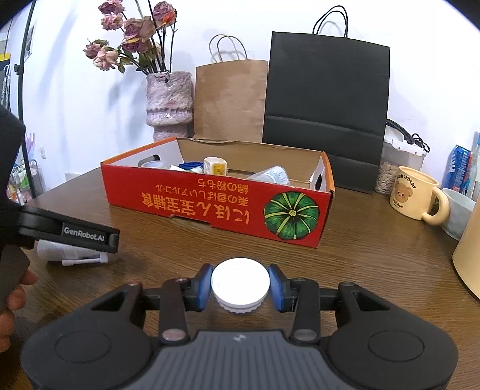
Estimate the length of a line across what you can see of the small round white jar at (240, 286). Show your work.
True size ≈ 3.4 cm
Edge pixels: (240, 257), (240, 313)
Apparent size = 313 − 257 = 56 px
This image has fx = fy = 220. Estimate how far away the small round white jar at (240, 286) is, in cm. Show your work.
Depth = focal length × true size / apparent size = 220 × 3.4 / 56 = 13.4 cm
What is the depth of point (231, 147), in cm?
45.6
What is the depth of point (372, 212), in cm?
34.0
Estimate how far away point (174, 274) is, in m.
0.20
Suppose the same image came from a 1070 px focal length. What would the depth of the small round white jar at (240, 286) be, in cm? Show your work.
Depth = focal length × true size / apparent size = 1070 × 3.4 / 56 = 65.0 cm
